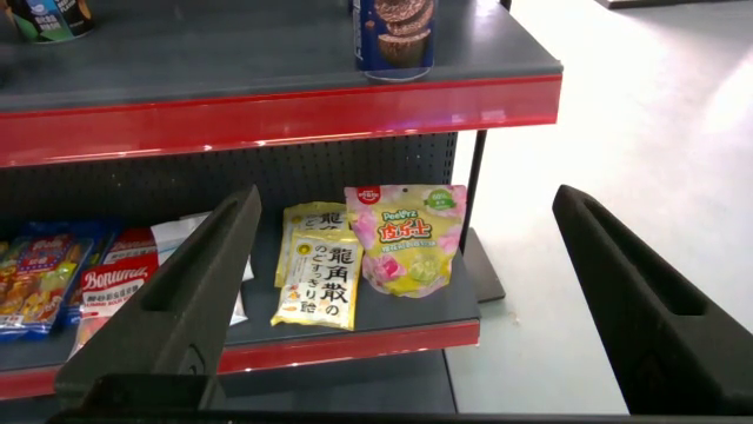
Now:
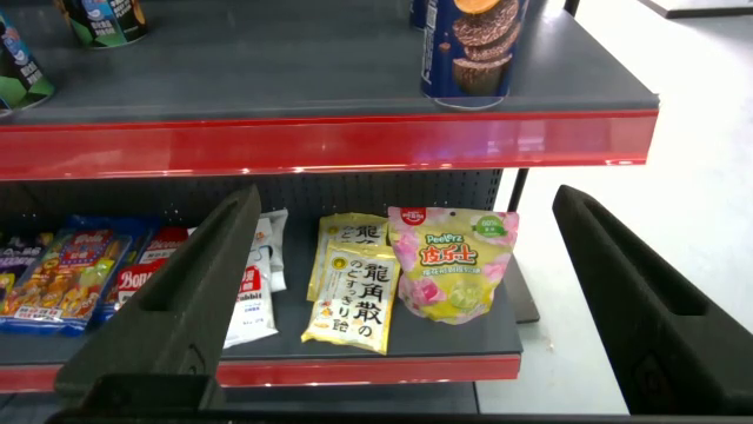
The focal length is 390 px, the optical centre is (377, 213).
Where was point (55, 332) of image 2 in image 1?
[17, 338]
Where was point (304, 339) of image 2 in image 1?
[273, 323]
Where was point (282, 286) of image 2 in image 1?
[250, 276]
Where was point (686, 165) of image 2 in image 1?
[631, 144]
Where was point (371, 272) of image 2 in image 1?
[335, 255]
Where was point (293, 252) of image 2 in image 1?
[259, 243]
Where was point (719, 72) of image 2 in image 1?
[655, 57]
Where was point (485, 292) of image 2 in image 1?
[442, 264]
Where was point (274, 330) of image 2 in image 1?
[243, 317]
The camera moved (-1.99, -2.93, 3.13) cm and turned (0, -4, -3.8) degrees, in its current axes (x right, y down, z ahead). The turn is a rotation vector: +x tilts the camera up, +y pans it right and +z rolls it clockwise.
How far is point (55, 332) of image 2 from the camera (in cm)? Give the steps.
Same point in image 1: (17, 338)
Lens distortion: small
With the camera's turn undone = (17, 338) rotated by (0, 4, 3.8) degrees = (58, 309)
Parallax in y = 309 - 332 = -23 px
Pixels from centre = 309 - 213 = 96 px
Depth = (focal length * move down - pixels from centre * move ahead) / parallax = (390 * (-2.93) - 96 * 3.13) / (-23) = (-1142.7 - 300.48) / (-23) = -1443.18 / (-23) = 62.7 cm
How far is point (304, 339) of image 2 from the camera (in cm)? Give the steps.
Same point in image 1: (273, 323)
Lens distortion: small
With the camera's turn undone = (273, 323) rotated by (0, 4, 3.8) degrees = (295, 315)
Parallax in y = 315 - 339 = -24 px
Pixels from centre = 315 - 213 = 102 px
Depth = (focal length * move down - pixels from centre * move ahead) / parallax = (390 * (-2.93) - 102 * 3.13) / (-24) = (-1142.7 - 319.26) / (-24) = -1461.96 / (-24) = 60.9 cm
